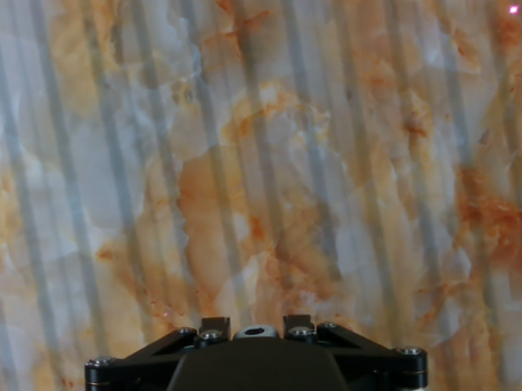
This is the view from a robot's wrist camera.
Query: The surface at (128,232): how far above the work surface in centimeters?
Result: 0.0 cm
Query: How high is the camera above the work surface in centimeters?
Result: 42.2 cm
